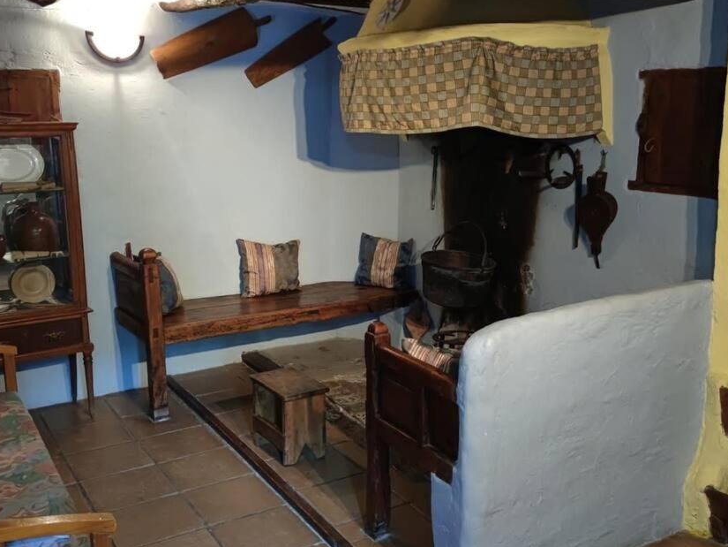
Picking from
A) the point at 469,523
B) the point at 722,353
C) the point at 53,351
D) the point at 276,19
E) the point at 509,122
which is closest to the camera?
the point at 469,523

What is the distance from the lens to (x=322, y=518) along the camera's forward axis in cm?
329

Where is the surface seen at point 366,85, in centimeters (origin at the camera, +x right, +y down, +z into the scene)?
(1, -98, 396)

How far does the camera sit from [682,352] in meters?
2.99

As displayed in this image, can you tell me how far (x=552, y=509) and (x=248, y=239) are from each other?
3.15 meters

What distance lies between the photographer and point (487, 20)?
3.73 metres

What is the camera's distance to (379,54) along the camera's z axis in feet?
12.7

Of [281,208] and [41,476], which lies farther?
[281,208]

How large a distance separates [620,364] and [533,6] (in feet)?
6.25

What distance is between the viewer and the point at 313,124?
5385 mm

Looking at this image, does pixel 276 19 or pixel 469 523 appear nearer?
pixel 469 523

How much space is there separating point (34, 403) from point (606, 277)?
3.43 metres

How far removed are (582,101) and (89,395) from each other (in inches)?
127

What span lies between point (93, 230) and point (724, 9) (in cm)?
365

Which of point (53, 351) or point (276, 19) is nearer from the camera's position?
point (53, 351)

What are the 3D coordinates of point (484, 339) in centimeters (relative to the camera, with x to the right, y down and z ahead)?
(38, 21, 241)

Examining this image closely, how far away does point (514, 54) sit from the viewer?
3.54 metres

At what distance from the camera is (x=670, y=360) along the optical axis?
2.96 metres

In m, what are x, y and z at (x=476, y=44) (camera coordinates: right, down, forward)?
(0.52, -1.07, 3.54)

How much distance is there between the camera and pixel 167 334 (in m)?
4.38

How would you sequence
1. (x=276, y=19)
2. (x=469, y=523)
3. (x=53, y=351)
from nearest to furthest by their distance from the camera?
(x=469, y=523), (x=53, y=351), (x=276, y=19)

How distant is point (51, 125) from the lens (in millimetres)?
4123

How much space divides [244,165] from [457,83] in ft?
6.63
